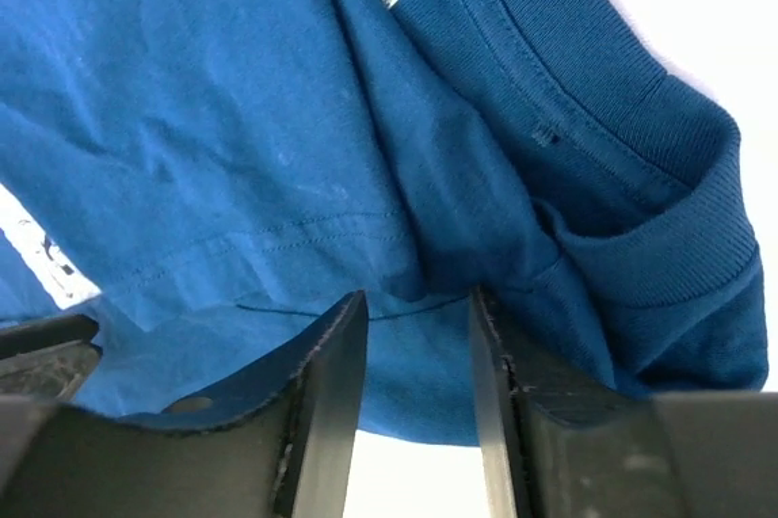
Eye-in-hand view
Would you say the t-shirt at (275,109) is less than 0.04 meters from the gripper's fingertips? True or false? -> False
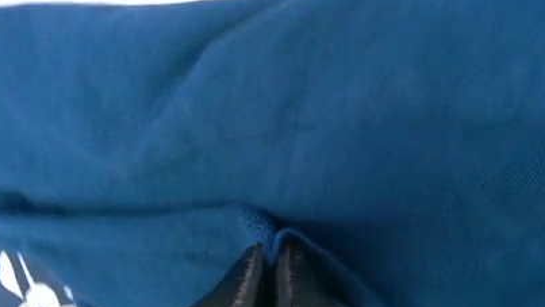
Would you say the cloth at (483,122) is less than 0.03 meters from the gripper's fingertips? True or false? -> False
